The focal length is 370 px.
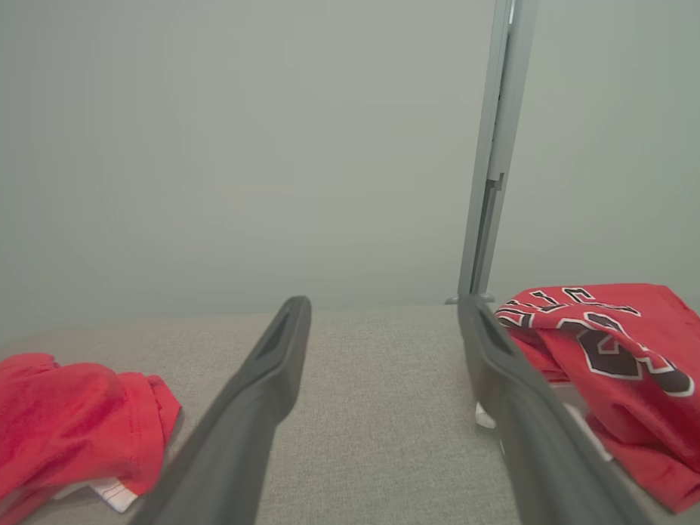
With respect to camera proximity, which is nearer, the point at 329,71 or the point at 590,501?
the point at 590,501

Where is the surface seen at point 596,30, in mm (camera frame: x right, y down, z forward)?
(430, -409, 604)

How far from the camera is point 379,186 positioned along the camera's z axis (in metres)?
0.67

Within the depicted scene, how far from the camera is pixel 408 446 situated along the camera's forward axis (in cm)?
24.7

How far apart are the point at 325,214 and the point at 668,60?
2.299 ft

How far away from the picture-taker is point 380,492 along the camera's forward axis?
8.53 inches

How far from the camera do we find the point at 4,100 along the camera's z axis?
56.0 cm

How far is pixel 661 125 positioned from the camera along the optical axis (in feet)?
2.17

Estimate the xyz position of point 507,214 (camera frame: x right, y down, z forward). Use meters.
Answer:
(0.318, -0.098, 0.721)

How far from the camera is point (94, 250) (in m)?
0.66

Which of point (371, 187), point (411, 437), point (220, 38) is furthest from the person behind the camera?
point (371, 187)

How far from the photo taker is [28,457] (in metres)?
0.21

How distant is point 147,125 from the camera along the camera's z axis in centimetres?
60.0

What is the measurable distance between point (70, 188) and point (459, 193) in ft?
2.12

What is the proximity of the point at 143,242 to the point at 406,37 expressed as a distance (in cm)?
55.2

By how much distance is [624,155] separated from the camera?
680 mm

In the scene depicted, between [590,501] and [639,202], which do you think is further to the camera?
[639,202]

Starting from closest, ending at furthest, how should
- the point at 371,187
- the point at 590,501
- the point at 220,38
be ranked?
1. the point at 590,501
2. the point at 220,38
3. the point at 371,187

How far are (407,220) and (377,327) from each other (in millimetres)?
331

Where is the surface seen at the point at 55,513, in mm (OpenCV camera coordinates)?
(-169, 144, 214)

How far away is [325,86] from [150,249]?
403 mm

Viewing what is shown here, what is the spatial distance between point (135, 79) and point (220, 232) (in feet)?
0.83
